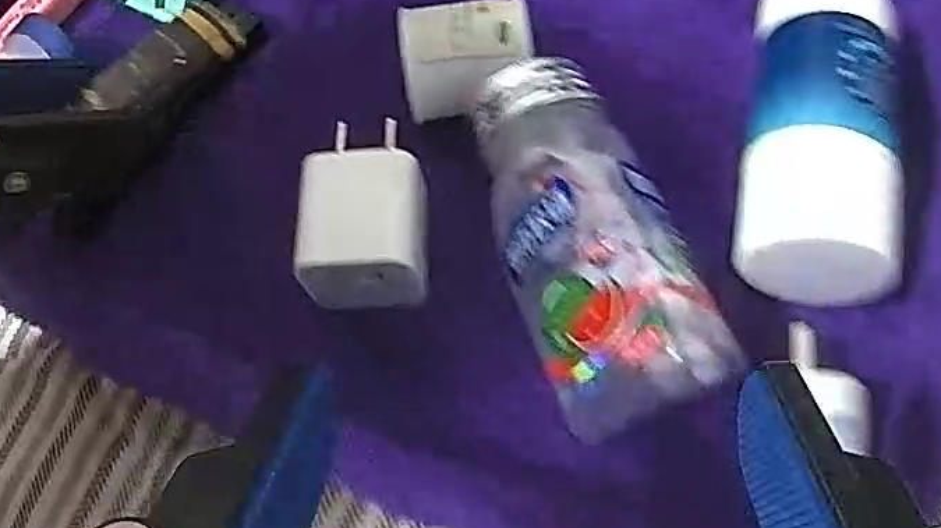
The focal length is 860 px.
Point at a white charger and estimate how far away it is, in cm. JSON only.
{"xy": [363, 199], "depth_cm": 18.5}
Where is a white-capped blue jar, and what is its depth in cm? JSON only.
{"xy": [819, 174], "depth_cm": 17.2}
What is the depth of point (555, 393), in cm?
18.5
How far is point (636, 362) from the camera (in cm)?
15.7
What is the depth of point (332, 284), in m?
0.186
